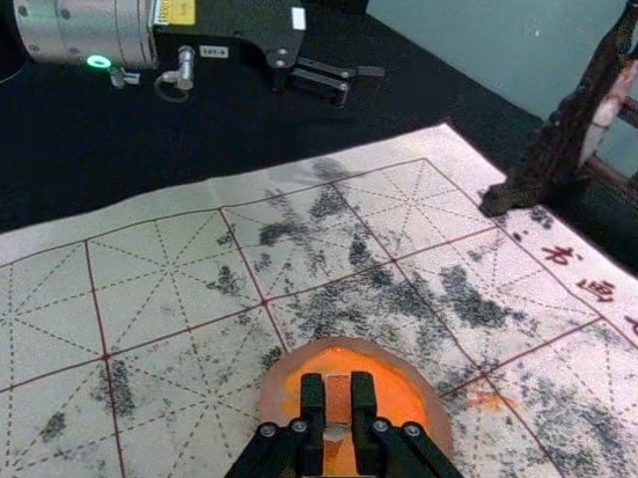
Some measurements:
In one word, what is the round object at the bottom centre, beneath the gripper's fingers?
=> Dish
Along the viewing direction, how far away is the orange-ended block seen at (339, 401), in cm?
=> 16.0 cm.
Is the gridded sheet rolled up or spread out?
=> Spread out
i need the depth for the orange ink seen at (398, 395)
Answer in cm.
=> 23.6 cm.
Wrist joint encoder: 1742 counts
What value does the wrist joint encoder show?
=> The wrist joint encoder shows 1742 counts.
Camera distance of the gridded mat seen at (180, 368), in cm?
=> 25.9 cm.
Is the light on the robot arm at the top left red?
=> No, it's green.
Estimate the distance between the camera and the dish seen at (273, 397). Answer in cm.
=> 23.7 cm.
